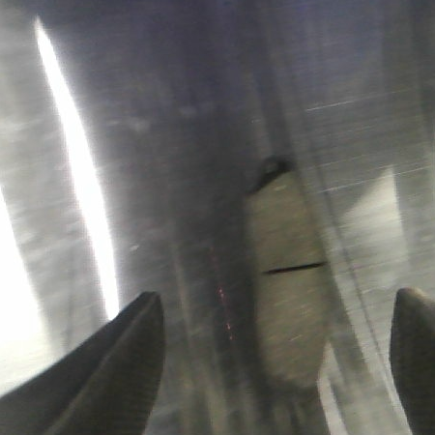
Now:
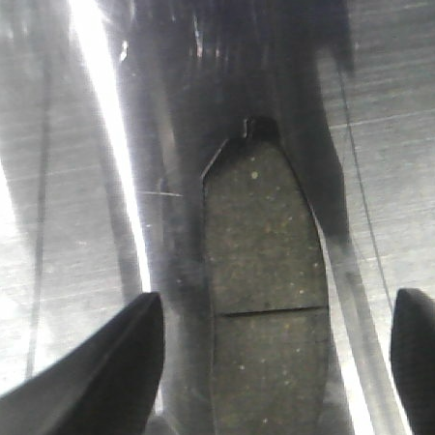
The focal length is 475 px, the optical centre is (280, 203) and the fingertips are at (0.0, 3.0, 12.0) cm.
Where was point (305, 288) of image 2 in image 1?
[314, 251]
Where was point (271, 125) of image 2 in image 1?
[285, 163]
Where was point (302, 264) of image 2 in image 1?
[311, 237]
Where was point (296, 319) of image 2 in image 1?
[309, 271]
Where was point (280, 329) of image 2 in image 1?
[299, 278]
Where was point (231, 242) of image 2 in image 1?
[266, 228]
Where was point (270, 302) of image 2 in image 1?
[292, 261]
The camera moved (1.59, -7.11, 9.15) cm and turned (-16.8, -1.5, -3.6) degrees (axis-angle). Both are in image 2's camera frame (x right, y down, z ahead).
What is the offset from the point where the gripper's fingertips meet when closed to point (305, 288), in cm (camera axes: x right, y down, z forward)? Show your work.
Match in image 1: (314, 251)
Lens distortion: small
Corrected for the turn = (314, 251) rotated by (16.8, 1.5, 3.6) degrees = (328, 113)
Parallax in y = 113 - 288 = -175 px
Pixels from centre = 113 - 203 = -90 px
Depth = (focal length * move down - pixels from centre * move ahead) / parallax = (475 * (-7.11) - (-90) * 9.15) / (-175) = (-3377.25 - (-823.5)) / (-175) = -2553.75 / (-175) = 14.6 cm
Right of the camera = (x - centre x) * depth / focal length = (305 - 280) * 14.6 / 475 = 0.8 cm
Down from the camera = (y - centre y) * depth / focal length = (288 - 203) * 14.6 / 475 = 2.6 cm
From the fingertips = (right, down, depth) - fingertips = (0.8, 2.6, 14.6) - (0.0, 3.0, 12.0) = (0.8, -0.4, 2.6) cm
Between the fingers? no
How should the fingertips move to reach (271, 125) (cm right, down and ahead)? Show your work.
Match in image 1: (285, 163)
Lens distortion: small
Corrected for the turn = (285, 163) rotated by (16.8, 1.5, 3.6) degrees = (306, 16)
Parallax in y = 16 - 125 = -109 px
Pixels from centre = 16 - 203 = -187 px
Depth = (focal length * move down - pixels from centre * move ahead) / parallax = (475 * (-7.11) - (-187) * 9.15) / (-109) = (-3377.25 - (-1711.05)) / (-109) = -1666.2 / (-109) = 15.3 cm
Right of the camera = (x - centre x) * depth / focal length = (271 - 280) * 15.3 / 475 = -0.3 cm
Down from the camera = (y - centre y) * depth / focal length = (125 - 203) * 15.3 / 475 = -2.5 cm
From the fingertips = (right, down, depth) - fingertips = (-0.3, -2.5, 15.3) - (0.0, 3.0, 12.0) = (-0.3, -5.5, 3.3) cm
Between the fingers? no
